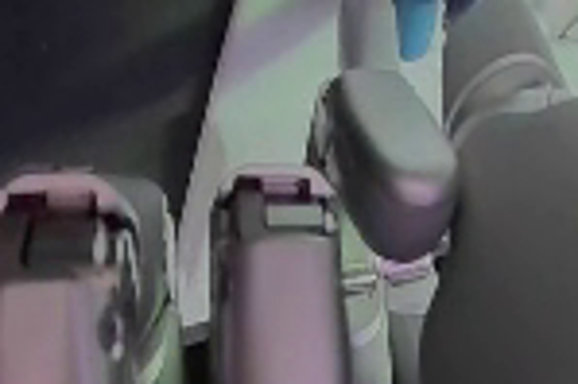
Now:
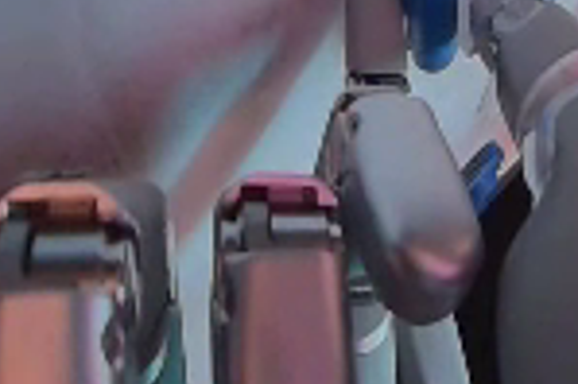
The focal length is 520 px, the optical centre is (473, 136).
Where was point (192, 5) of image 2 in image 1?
out of view
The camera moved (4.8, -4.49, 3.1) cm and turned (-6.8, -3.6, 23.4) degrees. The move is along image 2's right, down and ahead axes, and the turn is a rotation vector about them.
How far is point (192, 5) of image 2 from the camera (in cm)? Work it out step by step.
In image 1: out of view, so can't triangulate
Estimated depth ≈ 9.5 cm
